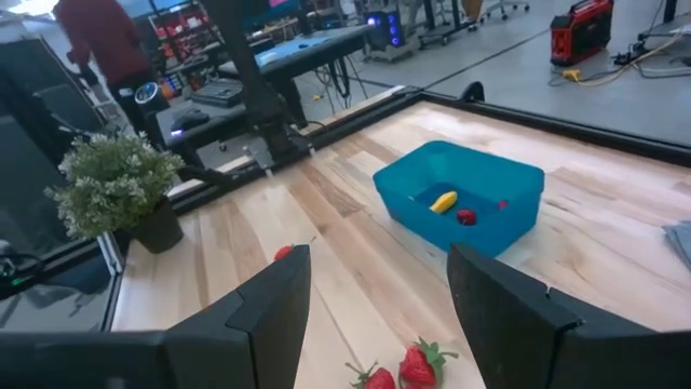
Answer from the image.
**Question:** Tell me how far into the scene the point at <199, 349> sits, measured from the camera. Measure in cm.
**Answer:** It's roughly 4.2 centimeters from the lens.

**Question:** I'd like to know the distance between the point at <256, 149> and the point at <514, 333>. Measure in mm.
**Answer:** ~827 millimeters

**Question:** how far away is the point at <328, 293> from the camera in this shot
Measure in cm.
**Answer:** Somewhere near 42.1 centimeters.

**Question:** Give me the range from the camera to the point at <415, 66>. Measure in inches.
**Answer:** Looks like 171.9 inches.

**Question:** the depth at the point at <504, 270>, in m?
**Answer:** Its depth is about 0.083 meters.

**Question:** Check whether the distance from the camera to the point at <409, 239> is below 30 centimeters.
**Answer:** no

